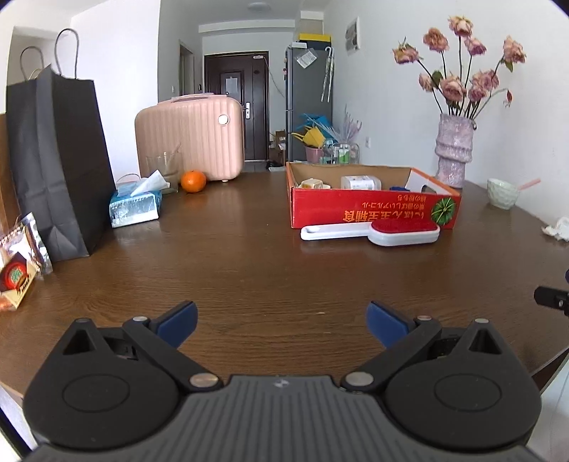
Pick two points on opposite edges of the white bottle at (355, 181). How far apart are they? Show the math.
True size ≈ 9.2 cm
Edge pixels: (340, 181), (381, 183)
Size in the image = √((381 - 340)² + (183 - 181)²) = 41 px
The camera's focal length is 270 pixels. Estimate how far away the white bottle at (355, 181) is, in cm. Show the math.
Distance = focal length × true size / size in the image = 270 × 9.2 / 41 = 60.6 cm
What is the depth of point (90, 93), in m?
0.387
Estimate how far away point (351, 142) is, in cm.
233.5
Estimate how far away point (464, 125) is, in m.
0.619
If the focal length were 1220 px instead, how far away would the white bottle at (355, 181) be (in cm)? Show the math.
Distance = focal length × true size / size in the image = 1220 × 9.2 / 41 = 273.8 cm
